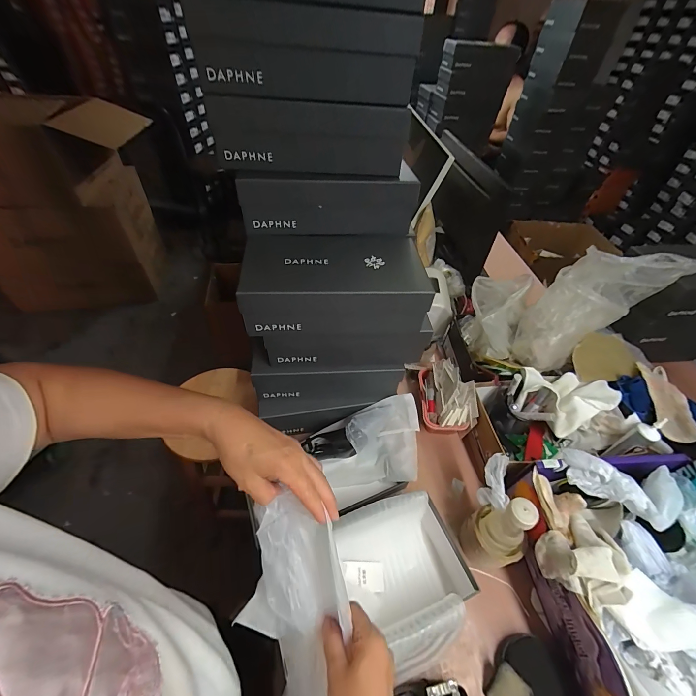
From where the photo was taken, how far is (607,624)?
44.2 centimetres

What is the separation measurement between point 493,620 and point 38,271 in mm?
2193

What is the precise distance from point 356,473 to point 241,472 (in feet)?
1.31

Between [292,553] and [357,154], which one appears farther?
[357,154]

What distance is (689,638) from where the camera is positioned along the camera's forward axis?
41.2 centimetres

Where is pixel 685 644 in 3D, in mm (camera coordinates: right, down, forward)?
(428, 377, 412)

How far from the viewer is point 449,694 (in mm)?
449

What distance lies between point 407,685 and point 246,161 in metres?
0.82

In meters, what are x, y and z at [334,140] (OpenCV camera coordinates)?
(-0.022, -0.339, 0.530)

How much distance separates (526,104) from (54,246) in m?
2.47

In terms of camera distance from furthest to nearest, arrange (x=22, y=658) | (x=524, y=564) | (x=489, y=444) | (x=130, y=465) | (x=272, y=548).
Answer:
(x=130, y=465) > (x=489, y=444) > (x=524, y=564) > (x=272, y=548) > (x=22, y=658)

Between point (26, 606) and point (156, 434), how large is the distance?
0.17 metres

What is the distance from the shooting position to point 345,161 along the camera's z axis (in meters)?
0.58

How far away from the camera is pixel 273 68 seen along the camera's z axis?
508 millimetres

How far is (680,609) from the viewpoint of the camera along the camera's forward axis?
0.43 meters

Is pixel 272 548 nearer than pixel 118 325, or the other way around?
pixel 272 548

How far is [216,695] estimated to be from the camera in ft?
1.05

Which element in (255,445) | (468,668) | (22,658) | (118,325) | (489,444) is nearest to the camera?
(22,658)

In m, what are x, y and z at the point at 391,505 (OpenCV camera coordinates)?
(0.074, 0.269, 0.553)

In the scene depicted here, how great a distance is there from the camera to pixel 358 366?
63.7 centimetres

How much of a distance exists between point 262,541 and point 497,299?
698 mm

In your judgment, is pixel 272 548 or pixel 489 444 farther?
pixel 489 444

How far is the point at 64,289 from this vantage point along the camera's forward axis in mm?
1702
